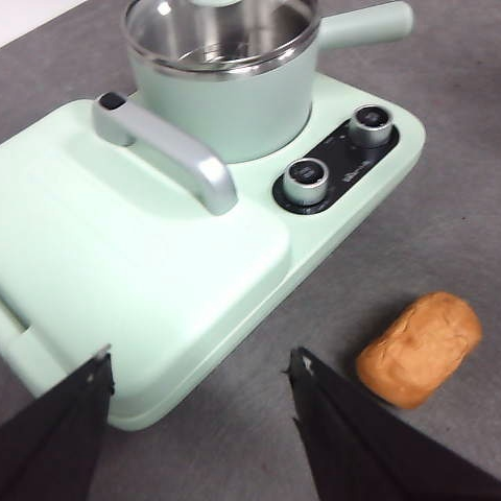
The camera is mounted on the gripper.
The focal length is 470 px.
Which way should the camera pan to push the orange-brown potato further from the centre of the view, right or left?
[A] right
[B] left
[B]
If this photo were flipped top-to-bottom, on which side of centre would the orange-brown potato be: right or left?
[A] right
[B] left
[A]
